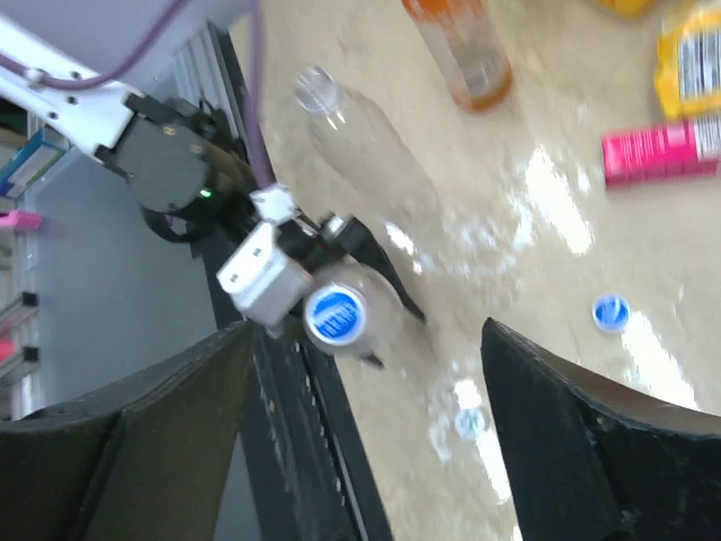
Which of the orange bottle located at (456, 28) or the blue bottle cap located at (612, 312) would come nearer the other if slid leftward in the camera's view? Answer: the blue bottle cap
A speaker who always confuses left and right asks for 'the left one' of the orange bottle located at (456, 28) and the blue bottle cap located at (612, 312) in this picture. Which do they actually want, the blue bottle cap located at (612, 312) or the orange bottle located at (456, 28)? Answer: the blue bottle cap
